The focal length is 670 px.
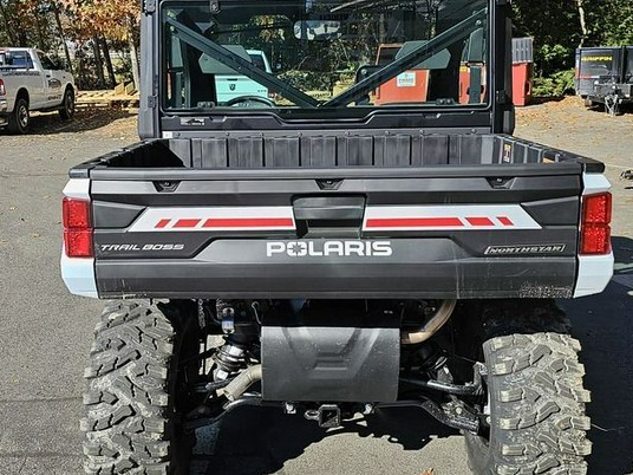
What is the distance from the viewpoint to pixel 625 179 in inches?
376

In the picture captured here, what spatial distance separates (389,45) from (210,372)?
6.84 feet

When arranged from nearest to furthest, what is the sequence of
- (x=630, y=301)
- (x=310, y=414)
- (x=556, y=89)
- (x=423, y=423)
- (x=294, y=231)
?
(x=294, y=231) → (x=310, y=414) → (x=423, y=423) → (x=630, y=301) → (x=556, y=89)

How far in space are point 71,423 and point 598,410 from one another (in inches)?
109

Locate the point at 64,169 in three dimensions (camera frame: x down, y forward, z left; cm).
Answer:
(-117, 1133, 432)

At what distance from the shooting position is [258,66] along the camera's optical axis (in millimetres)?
3940

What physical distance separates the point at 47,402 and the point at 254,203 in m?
2.14

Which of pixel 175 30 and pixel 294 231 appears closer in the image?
pixel 294 231

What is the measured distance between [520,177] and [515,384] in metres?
0.82

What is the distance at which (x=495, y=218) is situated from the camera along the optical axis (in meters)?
2.45

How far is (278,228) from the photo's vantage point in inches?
96.8

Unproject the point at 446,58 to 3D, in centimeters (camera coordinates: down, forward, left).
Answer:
(-103, 385, -75)

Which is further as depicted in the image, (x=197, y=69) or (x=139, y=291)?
(x=197, y=69)

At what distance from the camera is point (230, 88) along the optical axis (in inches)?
158

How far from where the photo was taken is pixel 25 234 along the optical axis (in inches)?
284

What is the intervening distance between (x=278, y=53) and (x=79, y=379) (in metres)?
2.27

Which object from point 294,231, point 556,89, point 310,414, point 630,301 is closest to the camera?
point 294,231

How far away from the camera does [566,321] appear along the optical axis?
2.83m

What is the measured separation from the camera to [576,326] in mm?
4815

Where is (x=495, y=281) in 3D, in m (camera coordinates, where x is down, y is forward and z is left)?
(0.16, 2.49, -0.64)

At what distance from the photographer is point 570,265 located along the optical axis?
249cm

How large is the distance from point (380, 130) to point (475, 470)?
1846mm

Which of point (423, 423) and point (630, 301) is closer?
point (423, 423)
